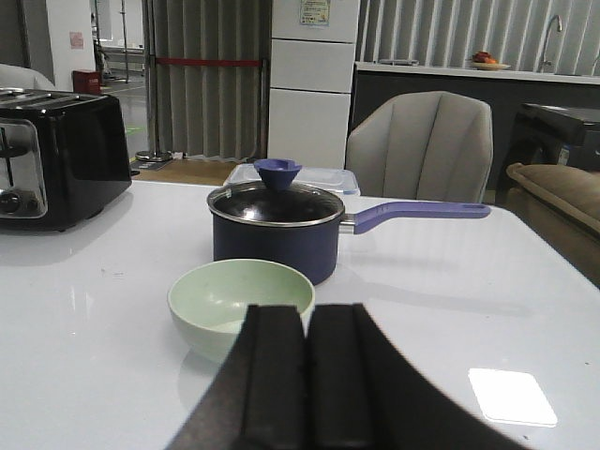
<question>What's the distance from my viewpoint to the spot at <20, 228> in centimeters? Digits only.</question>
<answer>64.9</answer>
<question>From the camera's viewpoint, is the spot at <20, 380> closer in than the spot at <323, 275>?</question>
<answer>yes</answer>
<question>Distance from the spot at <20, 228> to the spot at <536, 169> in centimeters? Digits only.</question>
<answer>165.0</answer>
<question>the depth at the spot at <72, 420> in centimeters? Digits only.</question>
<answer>35.2</answer>
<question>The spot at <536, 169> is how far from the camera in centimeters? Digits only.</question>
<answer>169.9</answer>
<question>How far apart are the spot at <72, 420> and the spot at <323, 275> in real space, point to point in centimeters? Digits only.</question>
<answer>31.3</answer>
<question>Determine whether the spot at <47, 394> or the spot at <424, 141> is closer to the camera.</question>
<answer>spot at <47, 394></answer>
